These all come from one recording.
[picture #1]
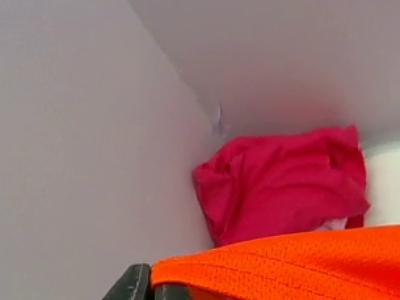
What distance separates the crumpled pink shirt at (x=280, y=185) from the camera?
about 73 cm
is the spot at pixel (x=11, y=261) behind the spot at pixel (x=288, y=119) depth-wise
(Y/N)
N
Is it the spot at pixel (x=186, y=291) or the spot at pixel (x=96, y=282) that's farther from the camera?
the spot at pixel (x=96, y=282)
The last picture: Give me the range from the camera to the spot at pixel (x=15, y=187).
about 42 cm
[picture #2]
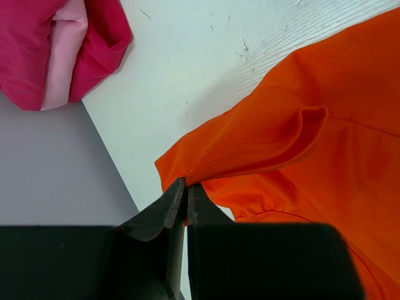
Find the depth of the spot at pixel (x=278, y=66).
about 22 cm
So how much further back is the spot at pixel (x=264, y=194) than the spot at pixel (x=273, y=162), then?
about 11 cm
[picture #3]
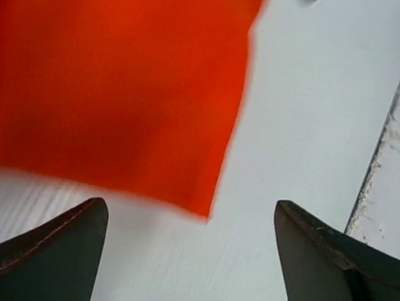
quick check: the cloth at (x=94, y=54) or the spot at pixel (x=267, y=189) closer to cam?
the cloth at (x=94, y=54)
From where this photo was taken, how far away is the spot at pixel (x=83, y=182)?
about 19 cm
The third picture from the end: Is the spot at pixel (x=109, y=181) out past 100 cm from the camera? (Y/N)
N
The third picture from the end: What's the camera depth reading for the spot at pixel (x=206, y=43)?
about 75 cm
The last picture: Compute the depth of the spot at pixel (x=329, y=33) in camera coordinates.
about 33 cm
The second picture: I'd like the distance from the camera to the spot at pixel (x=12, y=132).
about 34 cm
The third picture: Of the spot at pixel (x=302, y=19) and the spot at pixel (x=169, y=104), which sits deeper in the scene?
the spot at pixel (x=302, y=19)
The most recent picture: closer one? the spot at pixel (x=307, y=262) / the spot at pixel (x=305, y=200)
the spot at pixel (x=307, y=262)
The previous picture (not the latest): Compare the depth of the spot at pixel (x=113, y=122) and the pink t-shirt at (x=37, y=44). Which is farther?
the spot at pixel (x=113, y=122)
